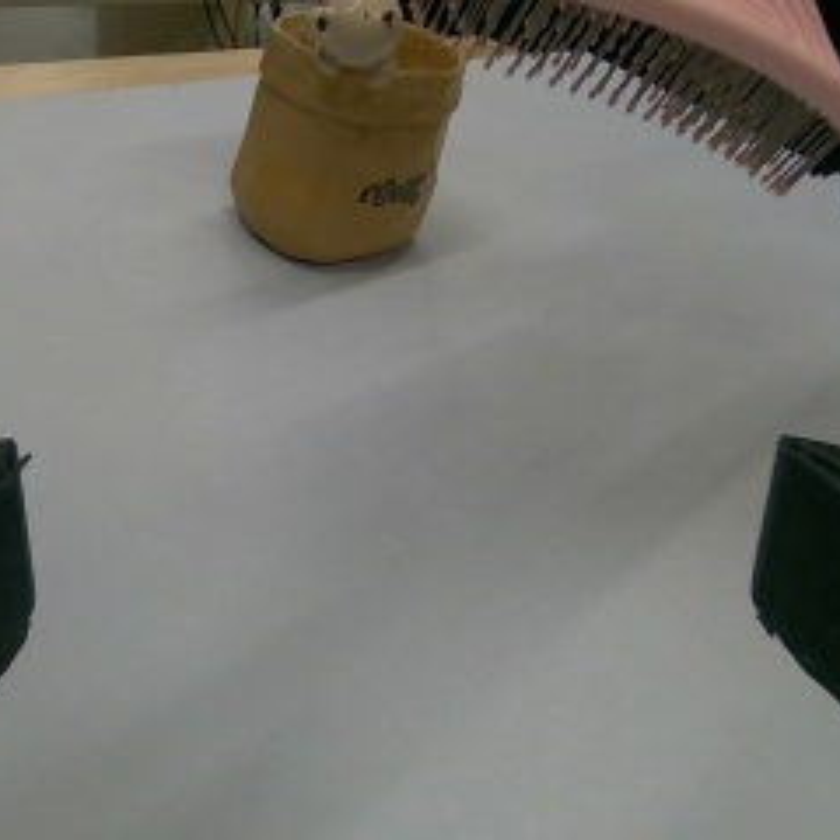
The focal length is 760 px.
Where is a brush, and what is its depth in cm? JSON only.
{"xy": [726, 68], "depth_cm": 16.7}
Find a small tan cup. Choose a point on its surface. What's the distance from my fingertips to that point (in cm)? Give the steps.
Where the fingertips would meet: at (377, 470), depth ~ 11.4 cm
Small tan cup: at (344, 138), depth ~ 27.2 cm
Ahead = object depth - fingertip depth = 27.2 - 11.4 = 15.8 cm
Right of the fingertips ~ 0.2 cm
Down from the fingertips ~ -10.9 cm
Distance = sqrt(ahead**2 + right**2 + down**2) = sqrt(15.8**2 + 0.2**2 + (-10.9)**2) = 19.2 cm
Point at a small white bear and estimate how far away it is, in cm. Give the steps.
Position in the image: (351, 47)
Edges: (316, 43), (397, 43)
Size in pixels = 397 - 316 = 81 px
Actual size ~ 2.6 cm
Depth = focal length * actual size / size in pixels = 760 * 2.6 / 81 = 24.4 cm
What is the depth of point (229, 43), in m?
1.636
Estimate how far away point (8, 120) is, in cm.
35.5
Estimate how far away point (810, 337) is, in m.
0.344
